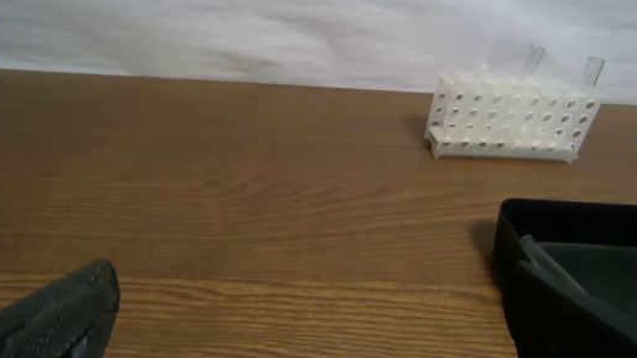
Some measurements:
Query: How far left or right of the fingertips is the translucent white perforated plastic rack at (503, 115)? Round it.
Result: Close to 0.21 m to the right.
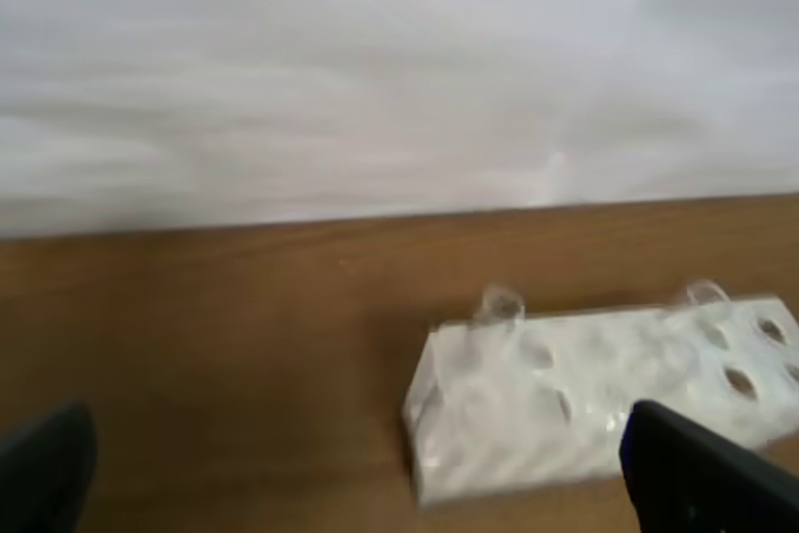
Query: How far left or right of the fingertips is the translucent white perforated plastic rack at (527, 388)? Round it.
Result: Close to 0.07 m to the right.
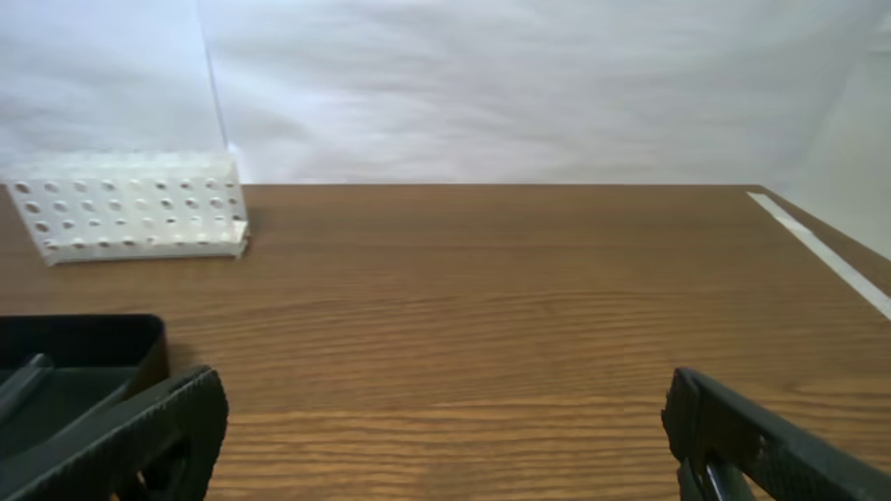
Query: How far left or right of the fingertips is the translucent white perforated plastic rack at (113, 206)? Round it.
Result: Close to 0.32 m to the left.
